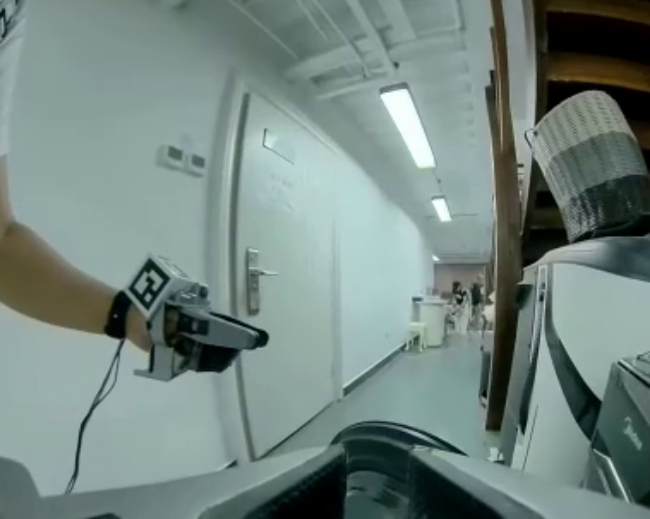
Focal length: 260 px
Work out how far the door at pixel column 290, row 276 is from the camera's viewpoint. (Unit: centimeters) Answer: 160.3 cm
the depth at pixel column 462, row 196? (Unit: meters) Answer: 3.729 m
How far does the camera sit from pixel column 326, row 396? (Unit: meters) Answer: 1.814 m
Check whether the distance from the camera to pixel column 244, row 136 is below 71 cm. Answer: No
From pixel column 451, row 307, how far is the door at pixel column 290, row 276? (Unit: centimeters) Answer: 326.4 cm
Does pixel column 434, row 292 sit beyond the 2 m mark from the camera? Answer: Yes
